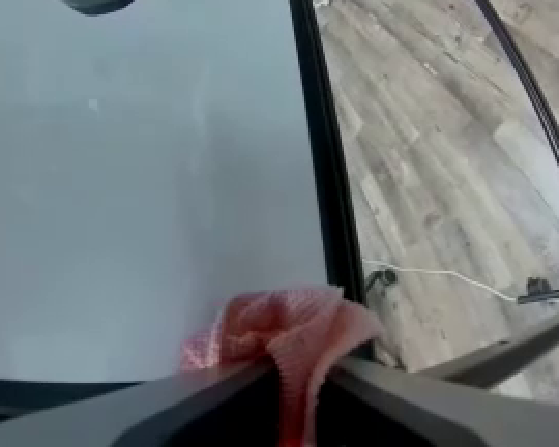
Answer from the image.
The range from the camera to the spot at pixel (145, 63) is 13.4 centimeters.
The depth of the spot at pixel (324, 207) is 14.5 centimeters.
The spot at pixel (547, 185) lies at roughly 74.5 centimeters from the camera.
